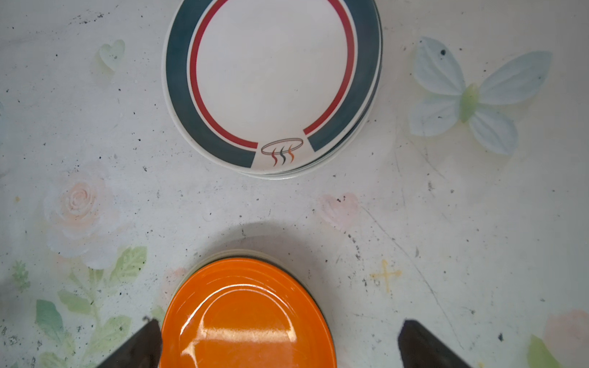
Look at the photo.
> Guess how far the surface at 184,322 is from the lens.
210 millimetres.
> Tell me the distance between the camera and the surface at 81,246.
253 millimetres.
> Depth to the surface at 37,263, please.
258 millimetres.
> Compared to the surface at 378,278, how much farther from the lens is the surface at 4,219?
54 millimetres.
> Range to the surface at 203,62?
218 millimetres.
> Quick one: depth of the surface at 378,34?
193 millimetres.
